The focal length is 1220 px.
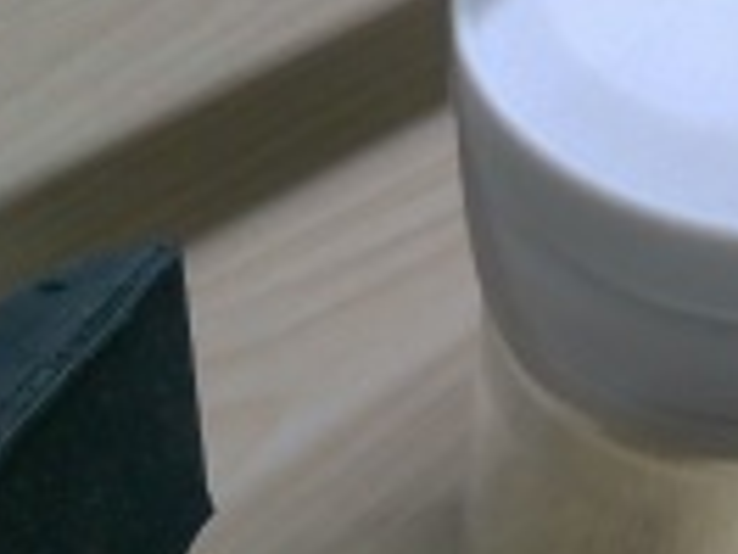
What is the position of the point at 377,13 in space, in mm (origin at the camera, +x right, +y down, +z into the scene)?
(3, -68, 315)

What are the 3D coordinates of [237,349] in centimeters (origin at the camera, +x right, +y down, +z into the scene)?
(-2.5, 1.4, 25.0)

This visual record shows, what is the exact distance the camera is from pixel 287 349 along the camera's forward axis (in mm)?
249

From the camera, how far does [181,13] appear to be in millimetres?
319

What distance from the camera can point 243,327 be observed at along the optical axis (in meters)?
0.253

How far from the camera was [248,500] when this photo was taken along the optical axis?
0.227 metres

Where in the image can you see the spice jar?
(729, 338)

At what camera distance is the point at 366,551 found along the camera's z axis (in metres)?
0.219

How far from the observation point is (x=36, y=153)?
0.290 meters

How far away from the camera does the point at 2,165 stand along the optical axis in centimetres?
28.8

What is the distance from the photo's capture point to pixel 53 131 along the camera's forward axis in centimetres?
29.5
